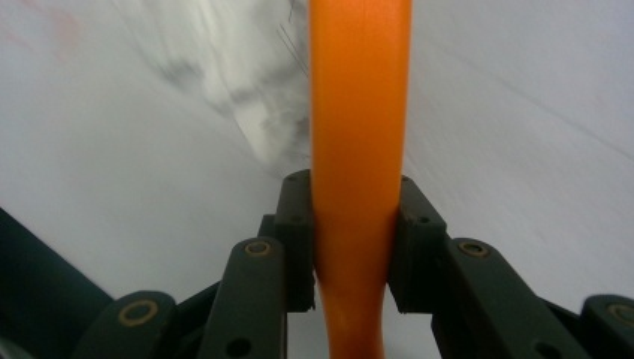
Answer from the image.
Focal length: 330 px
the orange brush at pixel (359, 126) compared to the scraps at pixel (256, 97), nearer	orange brush
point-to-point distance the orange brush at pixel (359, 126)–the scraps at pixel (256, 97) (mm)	97
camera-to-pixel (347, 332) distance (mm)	92
